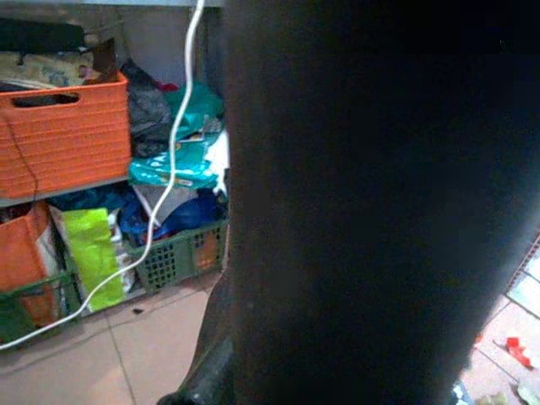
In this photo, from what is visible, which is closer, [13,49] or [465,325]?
[465,325]

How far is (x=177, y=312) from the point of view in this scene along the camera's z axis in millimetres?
1013

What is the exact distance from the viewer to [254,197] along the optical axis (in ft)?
0.216

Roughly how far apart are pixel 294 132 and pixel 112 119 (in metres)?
0.717

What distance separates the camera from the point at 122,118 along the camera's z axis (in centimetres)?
69.6

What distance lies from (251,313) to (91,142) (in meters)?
0.720

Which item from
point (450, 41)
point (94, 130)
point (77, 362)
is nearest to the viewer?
point (450, 41)

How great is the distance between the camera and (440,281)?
63 mm

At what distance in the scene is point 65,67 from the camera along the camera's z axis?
71.6 centimetres

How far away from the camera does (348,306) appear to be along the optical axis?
0.215ft

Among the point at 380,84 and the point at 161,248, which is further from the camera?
the point at 161,248

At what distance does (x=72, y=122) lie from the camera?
64.6 centimetres

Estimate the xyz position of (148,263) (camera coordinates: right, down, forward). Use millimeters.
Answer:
(-323, 170, 927)

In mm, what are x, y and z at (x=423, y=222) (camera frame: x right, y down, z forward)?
(28, 4, 61)

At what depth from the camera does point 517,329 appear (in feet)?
3.506

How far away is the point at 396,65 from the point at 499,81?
0.016 metres

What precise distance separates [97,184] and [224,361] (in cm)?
75.9

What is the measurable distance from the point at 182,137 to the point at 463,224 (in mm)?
863

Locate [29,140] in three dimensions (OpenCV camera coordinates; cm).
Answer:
(-43.3, -10.8, 62.3)

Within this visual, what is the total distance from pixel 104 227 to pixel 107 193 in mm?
85

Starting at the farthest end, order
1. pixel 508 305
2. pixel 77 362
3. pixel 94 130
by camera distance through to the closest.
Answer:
1. pixel 508 305
2. pixel 77 362
3. pixel 94 130

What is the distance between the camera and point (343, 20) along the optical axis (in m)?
0.055
